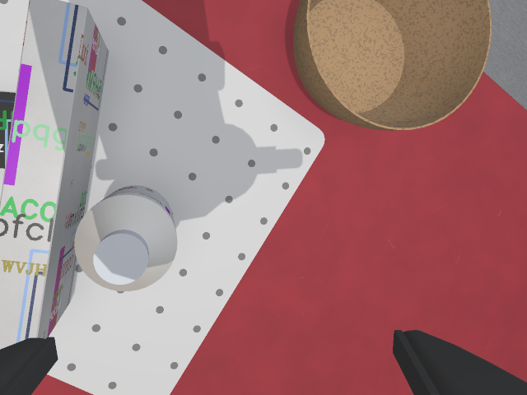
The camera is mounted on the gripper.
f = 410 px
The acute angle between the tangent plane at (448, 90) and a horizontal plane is 82°.
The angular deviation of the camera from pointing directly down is 15°.
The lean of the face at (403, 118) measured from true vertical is 13°.
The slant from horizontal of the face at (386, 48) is 0°.
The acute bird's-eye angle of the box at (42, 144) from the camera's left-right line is 80°.
